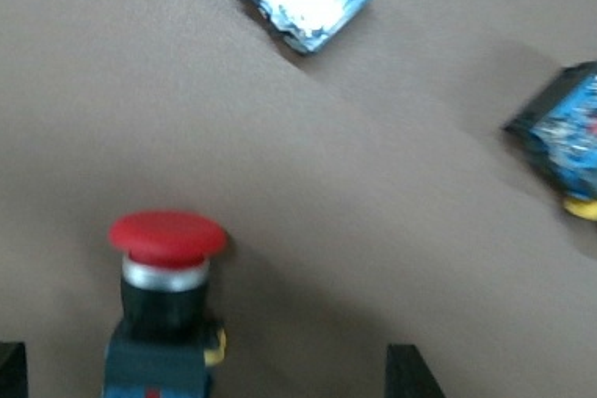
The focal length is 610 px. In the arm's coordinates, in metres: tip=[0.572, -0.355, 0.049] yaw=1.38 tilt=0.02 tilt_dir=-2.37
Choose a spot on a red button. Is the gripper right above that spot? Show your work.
Red button: at (162, 350)
Spot straight below the gripper: (221, 286)
Offset right in the image ≈ -0.018 m
Offset up in the image ≈ -0.012 m
Image right, in the arm's axes = (cos(yaw), sin(yaw)) = (cos(1.38), sin(1.38)) = (0.190, 0.982)
Image up, in the arm's axes = (-sin(yaw), cos(yaw)) = (-0.982, 0.190)
Move = offset right × image right + offset up × image up = -0.018 × (0.190, 0.982) + (-0.012) × (-0.982, 0.190) = (0.008, -0.020) m
New position = tip + move = (0.572, -0.355) + (0.008, -0.020) = (0.580, -0.375) m
Length of the move = √(0.008² + (-0.020)²) = 0.022 m
Lined up (within 0.02 m)? 0.022 ≥ 0.02, so no
